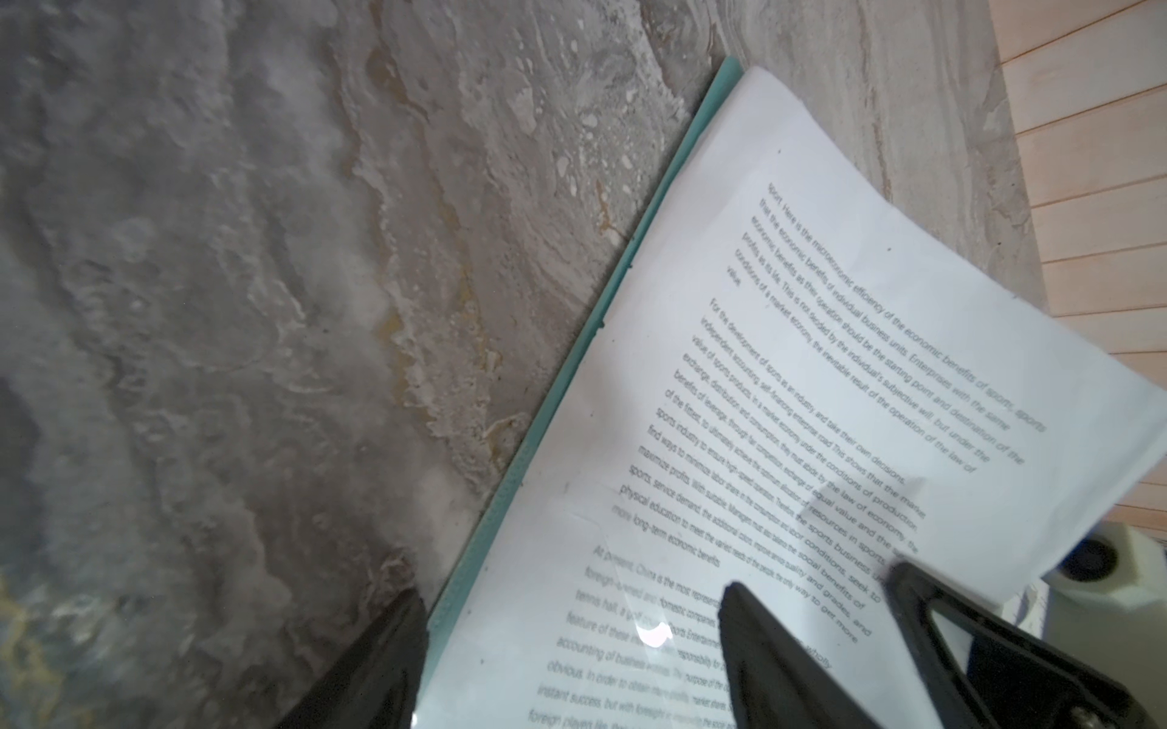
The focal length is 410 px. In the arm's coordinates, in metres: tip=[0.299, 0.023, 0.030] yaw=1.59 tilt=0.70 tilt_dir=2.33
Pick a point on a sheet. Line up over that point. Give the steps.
Sheet: pixel (789, 316)
Where the gripper would land: (526, 572)
Offset right in the image ≈ 0.109 m
Offset up in the image ≈ 0.071 m
Image right, in the arm's axes = (cos(yaw), sin(yaw)) = (cos(1.59), sin(1.59)) = (-0.019, 1.000)
Image up, in the arm's axes = (-sin(yaw), cos(yaw)) = (-1.000, -0.019)
Move = offset right × image right + offset up × image up = 0.109 × (-0.019, 1.000) + 0.071 × (-1.000, -0.019) = (-0.073, 0.108) m
New position = tip + move = (0.299, 0.023) + (-0.073, 0.108) = (0.226, 0.131) m
Length of the move = √((-0.073)² + 0.108²) = 0.130 m
Lined up to begin with (within 0.02 m)? 0.130 ≥ 0.02, so no
